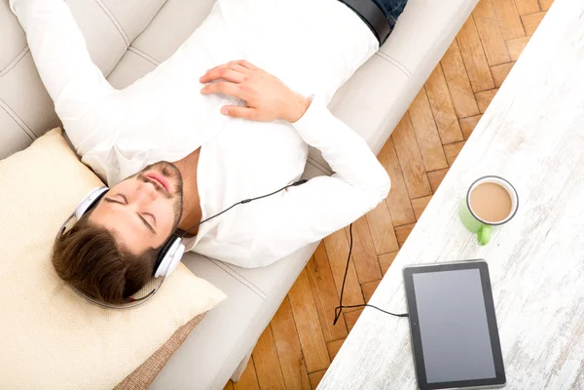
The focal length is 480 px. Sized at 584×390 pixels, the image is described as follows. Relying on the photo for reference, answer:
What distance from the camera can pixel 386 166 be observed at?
6.30 ft

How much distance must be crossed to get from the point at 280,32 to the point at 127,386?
972 millimetres

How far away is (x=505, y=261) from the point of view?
1.13 meters

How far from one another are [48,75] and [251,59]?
1.69 feet

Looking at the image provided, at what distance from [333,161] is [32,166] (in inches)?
29.0

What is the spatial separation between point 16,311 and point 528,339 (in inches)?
44.0

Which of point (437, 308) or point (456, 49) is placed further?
point (456, 49)

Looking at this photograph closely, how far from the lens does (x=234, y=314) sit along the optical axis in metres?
1.27

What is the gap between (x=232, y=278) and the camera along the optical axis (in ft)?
4.26

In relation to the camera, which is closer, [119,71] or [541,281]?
[541,281]

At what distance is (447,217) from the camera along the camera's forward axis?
1165 mm

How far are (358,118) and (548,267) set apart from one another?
0.64 meters

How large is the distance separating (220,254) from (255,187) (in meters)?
0.20

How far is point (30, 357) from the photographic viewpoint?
100 cm

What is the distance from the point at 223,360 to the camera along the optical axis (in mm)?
1240

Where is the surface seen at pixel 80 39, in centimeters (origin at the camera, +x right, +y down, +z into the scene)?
(-54, -40, 124)

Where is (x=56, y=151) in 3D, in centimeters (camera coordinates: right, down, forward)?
(-58, -11, 119)

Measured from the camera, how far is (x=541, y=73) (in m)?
1.21

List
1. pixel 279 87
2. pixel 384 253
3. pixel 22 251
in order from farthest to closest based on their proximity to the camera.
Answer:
pixel 384 253 → pixel 279 87 → pixel 22 251

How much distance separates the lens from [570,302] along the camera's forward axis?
1.10 m

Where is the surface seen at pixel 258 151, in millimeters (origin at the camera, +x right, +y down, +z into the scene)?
(-88, -113, 1265)

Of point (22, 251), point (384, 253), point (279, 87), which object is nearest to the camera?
point (22, 251)

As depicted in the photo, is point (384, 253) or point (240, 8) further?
point (384, 253)
